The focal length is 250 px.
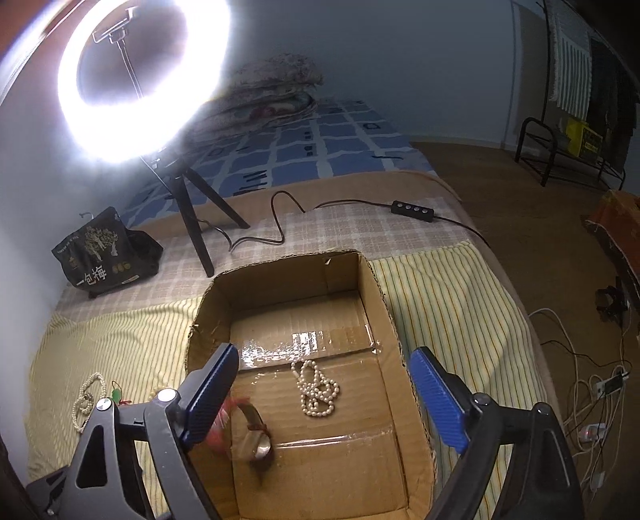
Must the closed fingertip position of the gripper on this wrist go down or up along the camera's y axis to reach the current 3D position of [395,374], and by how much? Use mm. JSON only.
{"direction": "down", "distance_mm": 42}

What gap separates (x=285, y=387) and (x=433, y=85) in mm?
1735

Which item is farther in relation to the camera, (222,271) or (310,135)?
(310,135)

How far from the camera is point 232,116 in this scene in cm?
81.4

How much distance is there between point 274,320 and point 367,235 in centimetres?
18.2

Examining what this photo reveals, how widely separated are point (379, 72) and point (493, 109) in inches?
34.79

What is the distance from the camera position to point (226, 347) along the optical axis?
105mm

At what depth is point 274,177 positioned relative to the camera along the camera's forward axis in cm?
54.7

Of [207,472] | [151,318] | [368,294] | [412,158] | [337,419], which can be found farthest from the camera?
[412,158]

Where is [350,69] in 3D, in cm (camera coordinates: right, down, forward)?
(16.2, -120.9, 103.8)

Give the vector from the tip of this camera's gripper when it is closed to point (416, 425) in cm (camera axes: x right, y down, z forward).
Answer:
(6.5, 6.7, 1.3)

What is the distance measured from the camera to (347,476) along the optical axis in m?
0.159

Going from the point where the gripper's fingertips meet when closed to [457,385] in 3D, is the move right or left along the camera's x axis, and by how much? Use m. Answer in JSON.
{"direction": "right", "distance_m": 0.051}

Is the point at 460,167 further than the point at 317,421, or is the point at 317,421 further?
the point at 460,167

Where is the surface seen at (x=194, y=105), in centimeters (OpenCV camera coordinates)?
(-15.1, -20.4, 20.8)

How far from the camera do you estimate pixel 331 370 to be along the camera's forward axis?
0.228m

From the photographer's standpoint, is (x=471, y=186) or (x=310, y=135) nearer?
(x=310, y=135)

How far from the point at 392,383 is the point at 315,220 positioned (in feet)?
0.913

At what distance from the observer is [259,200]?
1.495 ft

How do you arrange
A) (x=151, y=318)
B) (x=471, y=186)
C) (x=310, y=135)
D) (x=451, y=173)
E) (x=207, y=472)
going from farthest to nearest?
(x=451, y=173) → (x=471, y=186) → (x=310, y=135) → (x=151, y=318) → (x=207, y=472)

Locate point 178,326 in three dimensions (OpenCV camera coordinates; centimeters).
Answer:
(-19.2, 6.4, 28.6)

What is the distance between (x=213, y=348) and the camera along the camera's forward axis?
22.7 cm

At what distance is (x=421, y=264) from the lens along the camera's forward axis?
0.296 meters

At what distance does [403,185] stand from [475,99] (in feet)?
4.933

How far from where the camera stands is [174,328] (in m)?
0.284

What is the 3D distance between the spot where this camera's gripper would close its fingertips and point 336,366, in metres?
0.112

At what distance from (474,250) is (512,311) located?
0.339ft
